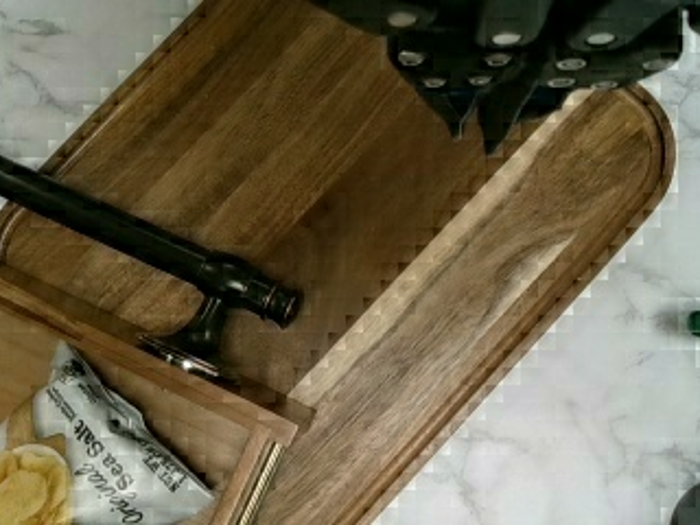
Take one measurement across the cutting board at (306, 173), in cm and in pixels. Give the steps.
True span ≈ 31.3 cm
Endpoints: (165, 44), (512, 362)
Span in the image = √((512 − 165)² + (362 − 44)²) = 471 px
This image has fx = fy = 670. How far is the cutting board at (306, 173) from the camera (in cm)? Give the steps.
Distance from the camera = focal length × true span ÷ span in the image = 670 × 31.3 ÷ 471 = 44.5 cm
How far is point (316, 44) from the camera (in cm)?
45.7
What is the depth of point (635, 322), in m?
0.431
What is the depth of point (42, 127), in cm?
47.4
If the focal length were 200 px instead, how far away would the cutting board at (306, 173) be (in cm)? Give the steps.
Distance from the camera = focal length × true span ÷ span in the image = 200 × 31.3 ÷ 471 = 13.3 cm
